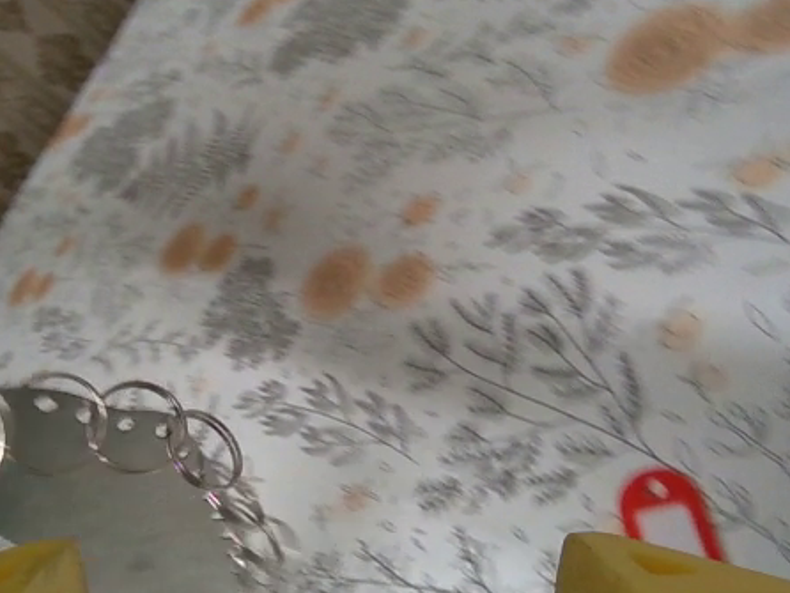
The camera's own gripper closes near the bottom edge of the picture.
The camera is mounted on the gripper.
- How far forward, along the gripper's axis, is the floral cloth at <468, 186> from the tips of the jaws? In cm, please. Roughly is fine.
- Estimated 24cm.
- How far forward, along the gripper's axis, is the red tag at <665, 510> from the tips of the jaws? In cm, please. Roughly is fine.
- Estimated 8cm.
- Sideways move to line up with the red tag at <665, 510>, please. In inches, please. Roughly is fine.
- Something like 4in to the right.
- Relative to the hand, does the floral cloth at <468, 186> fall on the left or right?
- Pretty sure it's right.
